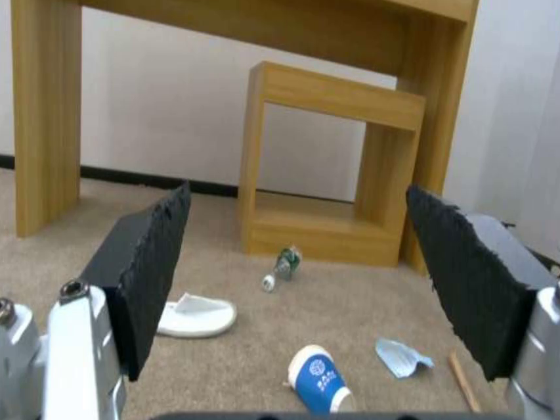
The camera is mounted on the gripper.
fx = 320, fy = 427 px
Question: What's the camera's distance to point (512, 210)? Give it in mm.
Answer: 2032

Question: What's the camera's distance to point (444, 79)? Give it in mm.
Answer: 1135

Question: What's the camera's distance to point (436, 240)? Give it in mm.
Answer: 114

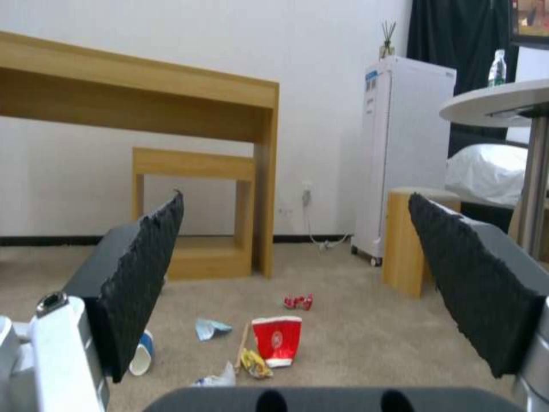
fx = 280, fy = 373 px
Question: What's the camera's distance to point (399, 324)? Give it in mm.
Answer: 1143

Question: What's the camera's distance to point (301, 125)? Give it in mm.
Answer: 2190

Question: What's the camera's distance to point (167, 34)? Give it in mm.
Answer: 1838

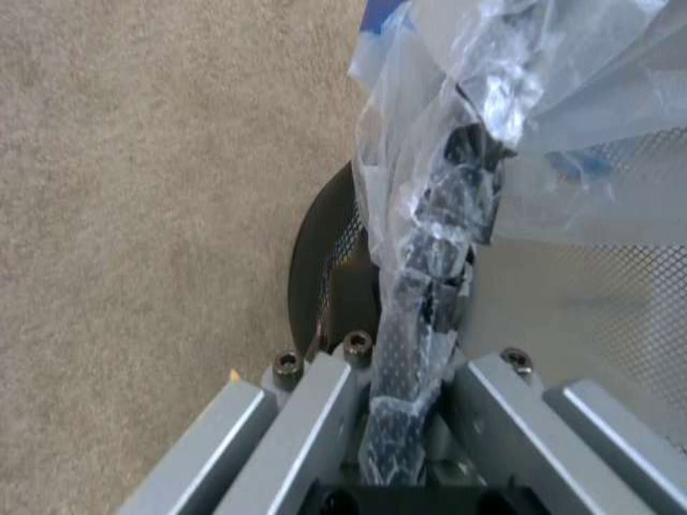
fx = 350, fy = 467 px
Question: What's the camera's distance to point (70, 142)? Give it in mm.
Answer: 321

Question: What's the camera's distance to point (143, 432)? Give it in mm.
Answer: 330

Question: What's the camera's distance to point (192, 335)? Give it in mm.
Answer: 343

